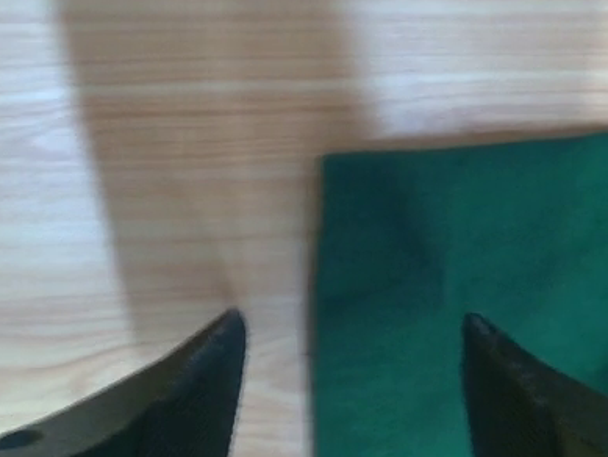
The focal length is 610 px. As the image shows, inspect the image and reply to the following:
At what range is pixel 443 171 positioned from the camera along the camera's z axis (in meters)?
0.138

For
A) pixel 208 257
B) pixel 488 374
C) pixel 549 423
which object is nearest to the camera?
pixel 549 423

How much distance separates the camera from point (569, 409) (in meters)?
0.085

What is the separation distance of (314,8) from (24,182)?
6.8cm

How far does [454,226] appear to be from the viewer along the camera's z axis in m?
0.145

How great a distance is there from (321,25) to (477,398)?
0.083m

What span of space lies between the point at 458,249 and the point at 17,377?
4.38 inches

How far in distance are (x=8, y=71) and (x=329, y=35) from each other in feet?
0.199

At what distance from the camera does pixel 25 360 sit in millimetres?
149

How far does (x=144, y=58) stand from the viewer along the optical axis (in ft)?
0.395

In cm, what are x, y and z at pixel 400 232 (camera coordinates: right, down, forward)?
(2.3, 0.1, 14.5)

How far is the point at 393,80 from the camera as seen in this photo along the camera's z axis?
0.129 meters

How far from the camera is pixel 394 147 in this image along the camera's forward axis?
136 mm

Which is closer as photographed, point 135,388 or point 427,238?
point 135,388

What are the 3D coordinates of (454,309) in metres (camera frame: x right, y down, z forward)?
(0.040, 0.021, 0.157)

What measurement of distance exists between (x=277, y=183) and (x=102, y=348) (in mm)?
59

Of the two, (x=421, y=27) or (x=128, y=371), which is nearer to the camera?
(x=421, y=27)

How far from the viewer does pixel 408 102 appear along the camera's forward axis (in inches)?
5.17

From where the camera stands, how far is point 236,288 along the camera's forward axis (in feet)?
0.484

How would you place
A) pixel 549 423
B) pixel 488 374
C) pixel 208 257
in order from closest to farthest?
1. pixel 549 423
2. pixel 488 374
3. pixel 208 257

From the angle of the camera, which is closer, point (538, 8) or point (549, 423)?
point (549, 423)

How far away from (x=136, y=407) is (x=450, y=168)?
8.5cm

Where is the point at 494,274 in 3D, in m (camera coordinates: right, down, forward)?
(0.049, 0.012, 0.154)
